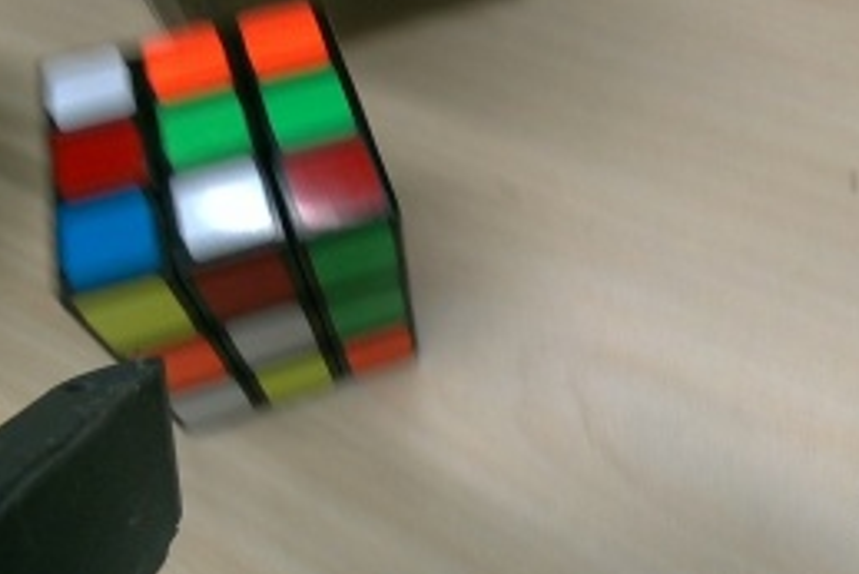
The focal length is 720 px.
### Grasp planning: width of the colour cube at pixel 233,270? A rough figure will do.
Close to 5 cm.

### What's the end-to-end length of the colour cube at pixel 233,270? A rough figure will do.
Somewhere around 8 cm.

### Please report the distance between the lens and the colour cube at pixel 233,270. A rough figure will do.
The depth is 12 cm.

